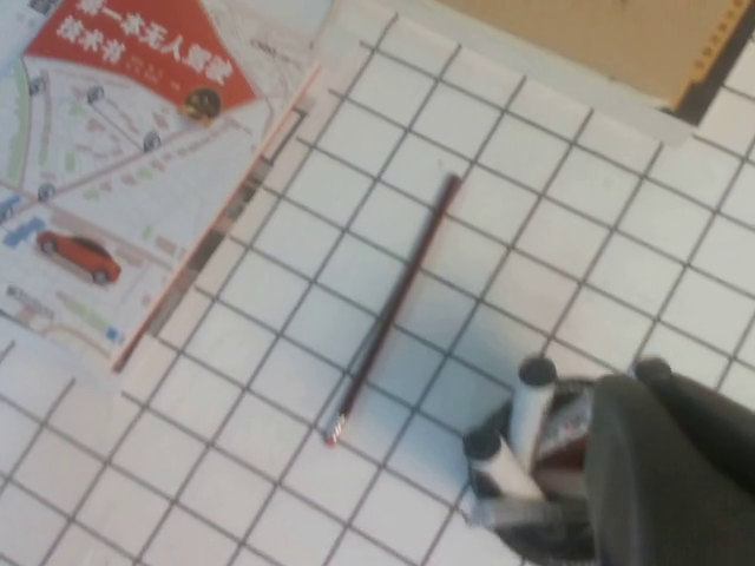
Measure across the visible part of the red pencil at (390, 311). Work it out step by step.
Physical size ~ 18.4 cm
Endpoints: (328, 443), (456, 176)
Size in pixels = sqrt((456 - 328)**2 + (443 - 176)**2) = 296 px
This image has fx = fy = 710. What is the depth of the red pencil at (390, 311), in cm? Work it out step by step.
Distance from the camera = focal length * physical size / size in pixels = 710 * 18.4 / 296 = 44.1 cm
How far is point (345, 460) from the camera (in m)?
0.421
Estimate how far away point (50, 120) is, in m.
0.460
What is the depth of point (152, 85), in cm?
46.0
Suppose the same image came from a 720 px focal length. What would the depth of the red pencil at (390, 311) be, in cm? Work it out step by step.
Distance from the camera = focal length * physical size / size in pixels = 720 * 18.4 / 296 = 44.8 cm
